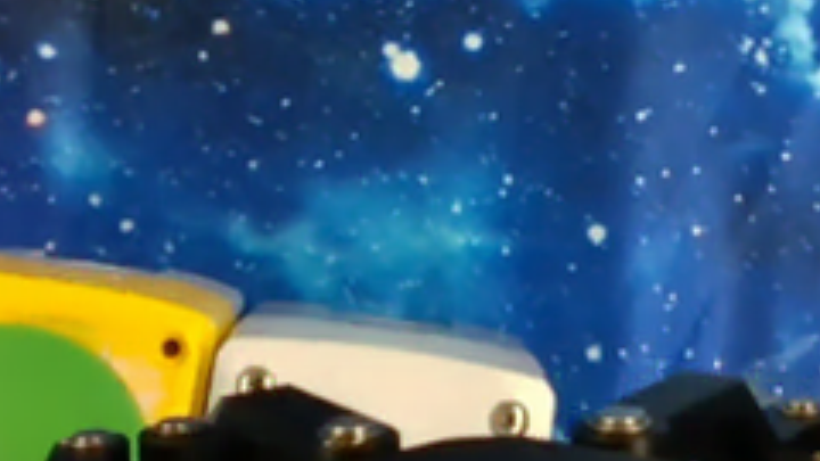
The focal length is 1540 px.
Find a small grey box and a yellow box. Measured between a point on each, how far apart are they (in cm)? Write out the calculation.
Small grey box: at (398, 373), depth ≈ 31.8 cm
Yellow box: at (22, 394), depth ≈ 29.9 cm
Gap in the image plane ≈ 7.1 cm
Depth gap = 31.8 − 29.9 = 1.9 cm
Straight-line distance = √(gap in the image plane² + depth gap²) = √(7.1² + 1.9²) = 7.3 cm
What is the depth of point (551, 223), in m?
0.393
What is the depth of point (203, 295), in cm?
35.5
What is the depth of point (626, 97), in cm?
39.7
